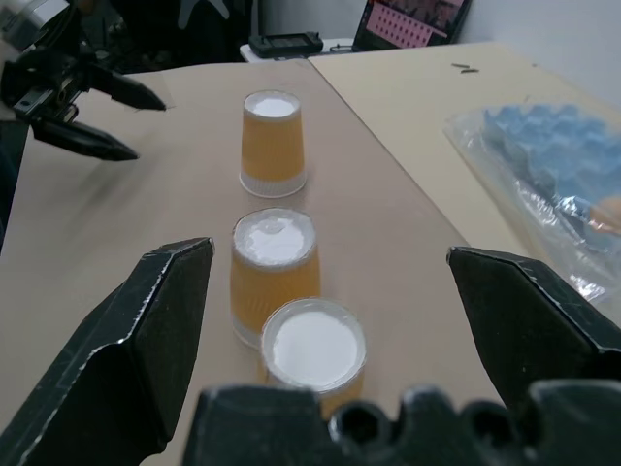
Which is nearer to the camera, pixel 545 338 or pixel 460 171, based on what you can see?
pixel 545 338

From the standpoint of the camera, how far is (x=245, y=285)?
24.0cm

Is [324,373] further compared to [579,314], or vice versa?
[324,373]

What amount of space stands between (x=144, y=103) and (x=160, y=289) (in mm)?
391

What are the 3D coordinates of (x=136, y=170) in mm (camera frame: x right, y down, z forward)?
(-180, -66, 405)

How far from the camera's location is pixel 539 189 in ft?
1.249

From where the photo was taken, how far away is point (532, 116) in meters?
0.485

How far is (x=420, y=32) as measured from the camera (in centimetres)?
87.4

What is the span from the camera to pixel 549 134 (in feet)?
1.475

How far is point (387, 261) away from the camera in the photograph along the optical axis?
1.147ft

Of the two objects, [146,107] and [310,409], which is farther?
[146,107]

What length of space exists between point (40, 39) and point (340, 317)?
1.081 ft

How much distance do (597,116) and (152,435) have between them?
0.714 metres

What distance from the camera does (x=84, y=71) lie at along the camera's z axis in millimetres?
345

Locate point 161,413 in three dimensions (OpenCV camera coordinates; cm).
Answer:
(-2.4, 3.1, 6.4)

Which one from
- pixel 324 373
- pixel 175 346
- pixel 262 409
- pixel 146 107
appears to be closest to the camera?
pixel 262 409

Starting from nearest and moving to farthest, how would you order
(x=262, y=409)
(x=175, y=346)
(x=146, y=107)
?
1. (x=262, y=409)
2. (x=175, y=346)
3. (x=146, y=107)

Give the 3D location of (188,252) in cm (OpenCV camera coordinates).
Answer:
(-2.5, 0.4, 8.3)

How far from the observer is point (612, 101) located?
21.85 inches

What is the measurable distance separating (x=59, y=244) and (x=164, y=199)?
0.325 ft

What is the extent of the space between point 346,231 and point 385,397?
16.5 centimetres

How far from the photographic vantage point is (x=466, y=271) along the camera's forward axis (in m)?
0.092

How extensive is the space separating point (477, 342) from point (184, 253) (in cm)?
7.0
